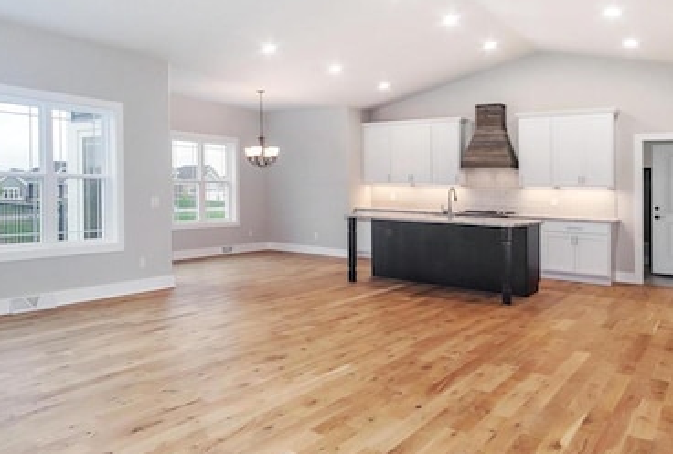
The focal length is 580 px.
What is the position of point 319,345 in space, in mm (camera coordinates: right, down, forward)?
(-167, 921, 4713)

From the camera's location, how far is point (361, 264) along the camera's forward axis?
31.2ft

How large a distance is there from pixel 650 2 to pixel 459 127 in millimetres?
4073

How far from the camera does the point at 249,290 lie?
6993 millimetres

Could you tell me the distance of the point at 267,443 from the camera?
9.63ft

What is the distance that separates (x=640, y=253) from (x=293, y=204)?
5.39 m

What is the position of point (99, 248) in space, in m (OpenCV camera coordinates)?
(-2.66, 0.24, 6.18)

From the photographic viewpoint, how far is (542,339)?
5.23m

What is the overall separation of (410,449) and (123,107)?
497cm

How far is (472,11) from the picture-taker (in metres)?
6.58

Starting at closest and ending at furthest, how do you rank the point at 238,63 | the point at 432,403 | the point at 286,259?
the point at 432,403
the point at 238,63
the point at 286,259

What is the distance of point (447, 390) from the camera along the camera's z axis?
3.85 metres

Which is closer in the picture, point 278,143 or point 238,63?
point 238,63

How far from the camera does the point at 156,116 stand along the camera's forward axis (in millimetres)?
6702

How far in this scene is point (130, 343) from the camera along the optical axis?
14.8ft

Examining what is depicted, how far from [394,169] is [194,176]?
3.43 metres

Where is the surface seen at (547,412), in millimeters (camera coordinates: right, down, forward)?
(1150, 1025, 3604)

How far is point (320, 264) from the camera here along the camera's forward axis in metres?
9.37

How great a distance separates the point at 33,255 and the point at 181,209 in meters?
4.20

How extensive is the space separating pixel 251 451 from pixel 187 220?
7.28 m

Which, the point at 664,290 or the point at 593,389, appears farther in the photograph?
the point at 664,290

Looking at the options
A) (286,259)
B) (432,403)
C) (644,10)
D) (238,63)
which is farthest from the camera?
(286,259)

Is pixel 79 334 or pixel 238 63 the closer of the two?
pixel 79 334
